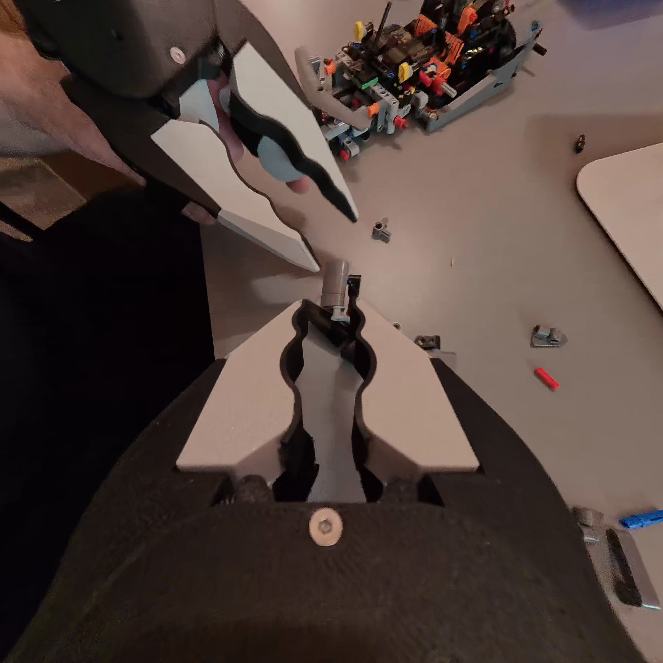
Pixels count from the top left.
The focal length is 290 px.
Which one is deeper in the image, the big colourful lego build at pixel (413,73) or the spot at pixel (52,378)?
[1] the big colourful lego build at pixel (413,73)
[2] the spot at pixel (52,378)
[1] the big colourful lego build at pixel (413,73)
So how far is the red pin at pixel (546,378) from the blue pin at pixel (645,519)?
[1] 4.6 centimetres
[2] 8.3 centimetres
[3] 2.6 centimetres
[2] 8.3 centimetres
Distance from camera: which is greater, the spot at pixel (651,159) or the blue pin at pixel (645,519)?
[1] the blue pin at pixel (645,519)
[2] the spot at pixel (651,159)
[2] the spot at pixel (651,159)
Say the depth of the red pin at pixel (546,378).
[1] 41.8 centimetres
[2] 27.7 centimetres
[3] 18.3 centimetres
[3] 18.3 centimetres
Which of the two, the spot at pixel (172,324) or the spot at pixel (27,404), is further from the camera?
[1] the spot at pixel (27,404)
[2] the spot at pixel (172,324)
[2] the spot at pixel (172,324)
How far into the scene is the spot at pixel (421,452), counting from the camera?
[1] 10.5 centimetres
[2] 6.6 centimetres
[2] 6.6 centimetres
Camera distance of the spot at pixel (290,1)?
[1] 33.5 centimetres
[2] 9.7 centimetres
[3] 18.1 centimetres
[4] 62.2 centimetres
[1] 33.5 centimetres
